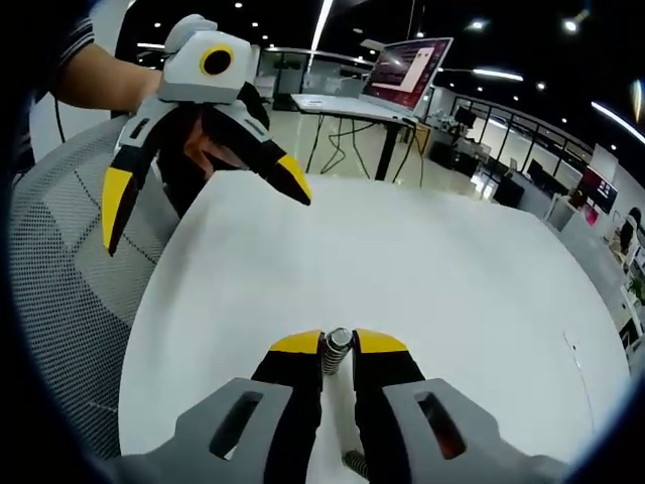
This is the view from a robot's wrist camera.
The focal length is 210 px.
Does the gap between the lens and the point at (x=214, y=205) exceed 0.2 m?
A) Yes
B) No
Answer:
A
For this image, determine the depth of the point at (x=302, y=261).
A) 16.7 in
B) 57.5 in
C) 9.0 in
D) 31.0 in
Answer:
C
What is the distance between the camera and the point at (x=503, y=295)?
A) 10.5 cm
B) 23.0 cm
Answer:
B
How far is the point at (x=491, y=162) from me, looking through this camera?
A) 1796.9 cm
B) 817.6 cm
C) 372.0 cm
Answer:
C
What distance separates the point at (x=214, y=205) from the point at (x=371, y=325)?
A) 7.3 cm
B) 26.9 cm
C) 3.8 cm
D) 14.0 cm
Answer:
B
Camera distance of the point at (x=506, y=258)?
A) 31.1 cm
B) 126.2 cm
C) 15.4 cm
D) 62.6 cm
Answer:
A
